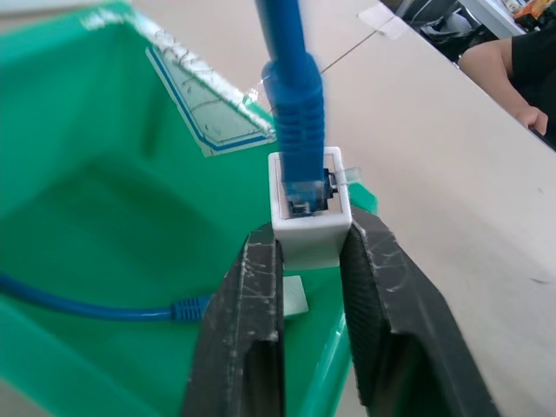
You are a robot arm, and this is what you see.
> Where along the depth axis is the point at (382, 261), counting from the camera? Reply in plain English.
The camera is separated from the point at (382, 261) by 69 mm.
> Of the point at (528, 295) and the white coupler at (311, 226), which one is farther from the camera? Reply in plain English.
Ranking the white coupler at (311, 226) and the point at (528, 295) by depth, the farther comes out as the point at (528, 295).
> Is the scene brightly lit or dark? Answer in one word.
Bright
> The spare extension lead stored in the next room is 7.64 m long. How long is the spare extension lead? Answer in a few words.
7.64 m
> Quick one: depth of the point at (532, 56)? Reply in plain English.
Measured from the camera, the point at (532, 56) is 792 mm away.
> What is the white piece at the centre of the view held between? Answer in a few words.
The two dark gripper fingers
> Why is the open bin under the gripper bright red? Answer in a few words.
It's actually green, not red.
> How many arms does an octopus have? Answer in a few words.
Eight arms
